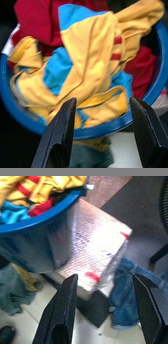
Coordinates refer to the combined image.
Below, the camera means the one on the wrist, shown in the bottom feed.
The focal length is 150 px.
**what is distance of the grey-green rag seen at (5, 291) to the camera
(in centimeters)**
63.3 cm

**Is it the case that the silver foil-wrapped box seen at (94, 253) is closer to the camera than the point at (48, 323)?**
nope

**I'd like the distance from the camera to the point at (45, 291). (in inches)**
25.7 in

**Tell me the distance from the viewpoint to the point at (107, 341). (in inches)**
24.0 in

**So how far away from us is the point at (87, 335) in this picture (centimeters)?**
61.6 cm

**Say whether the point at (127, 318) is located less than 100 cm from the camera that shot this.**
yep

